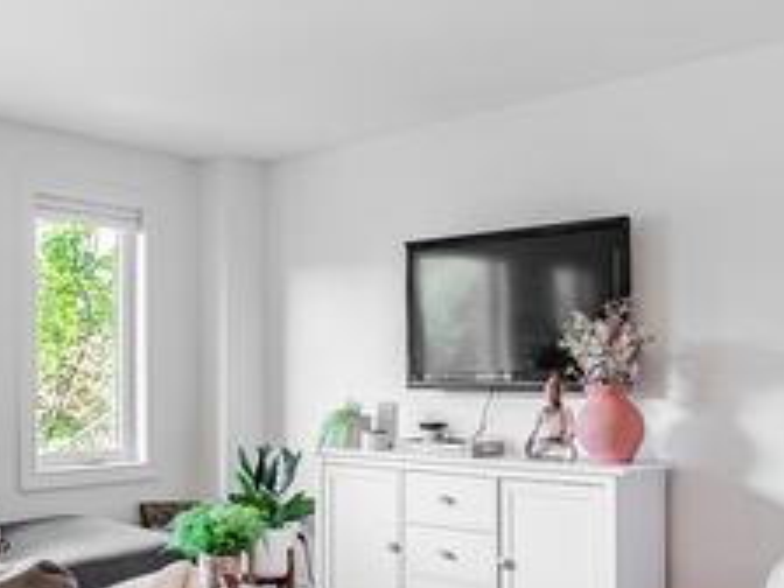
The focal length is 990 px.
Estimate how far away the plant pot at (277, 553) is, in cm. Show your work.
Opposite edges: (274, 528), (274, 582)
Actual size ≈ 22.4 cm
Apparent size = 582 - 528 = 54 px
Distance from the camera = focal length * actual size / apparent size = 990 * 22.4 / 54 = 410.7 cm
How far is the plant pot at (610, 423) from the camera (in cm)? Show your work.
Opposite edges: (610, 383), (610, 463)
Actual size ≈ 30.1 cm
Apparent size = 463 - 383 = 80 px
Distance from the camera = focal length * actual size / apparent size = 990 * 30.1 / 80 = 372.5 cm
